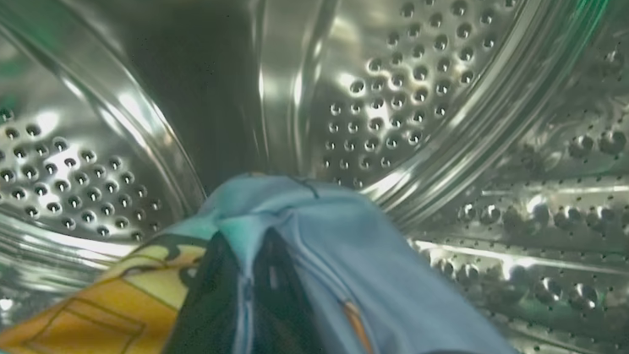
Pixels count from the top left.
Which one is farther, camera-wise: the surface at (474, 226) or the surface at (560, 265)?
surface at (474, 226)
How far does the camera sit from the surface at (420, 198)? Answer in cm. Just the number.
31.0
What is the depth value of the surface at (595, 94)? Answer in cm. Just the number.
24.5
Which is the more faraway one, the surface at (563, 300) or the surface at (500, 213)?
surface at (500, 213)
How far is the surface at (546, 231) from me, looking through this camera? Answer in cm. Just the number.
25.6
